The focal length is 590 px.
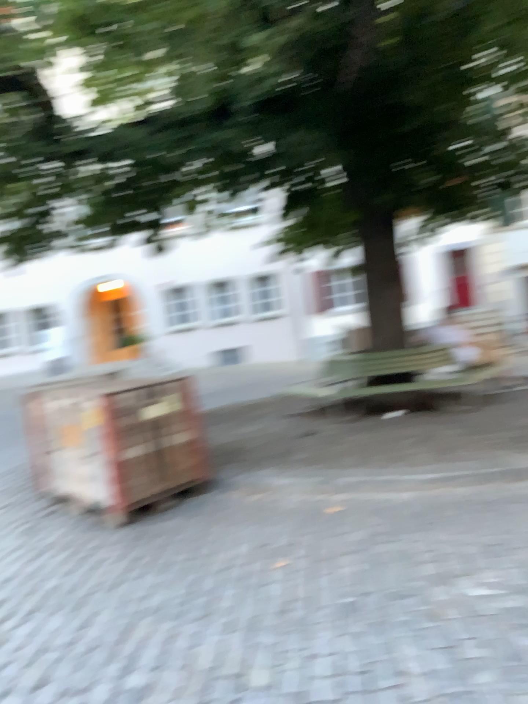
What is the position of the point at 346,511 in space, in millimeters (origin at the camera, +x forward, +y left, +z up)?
(3816, -540, -1078)

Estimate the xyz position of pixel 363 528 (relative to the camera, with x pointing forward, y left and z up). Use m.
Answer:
(3.52, -0.60, -1.09)

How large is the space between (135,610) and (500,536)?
193cm

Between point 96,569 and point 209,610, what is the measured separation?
0.97 metres

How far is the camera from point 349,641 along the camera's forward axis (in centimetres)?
237

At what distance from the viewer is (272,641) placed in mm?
2428

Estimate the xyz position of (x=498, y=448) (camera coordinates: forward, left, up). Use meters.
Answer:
(4.62, -1.83, -0.81)

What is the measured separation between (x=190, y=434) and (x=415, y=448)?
6.21 feet

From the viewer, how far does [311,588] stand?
286 centimetres

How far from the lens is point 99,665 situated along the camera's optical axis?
2.40m

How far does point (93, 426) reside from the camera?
4242mm

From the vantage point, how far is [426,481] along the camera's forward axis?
163 inches

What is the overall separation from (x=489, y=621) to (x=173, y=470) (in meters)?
2.53

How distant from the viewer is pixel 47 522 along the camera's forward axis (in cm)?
439

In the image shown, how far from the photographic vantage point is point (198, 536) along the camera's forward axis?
3732 millimetres

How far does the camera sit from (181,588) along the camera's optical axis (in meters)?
3.04

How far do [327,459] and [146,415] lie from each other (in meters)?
1.59
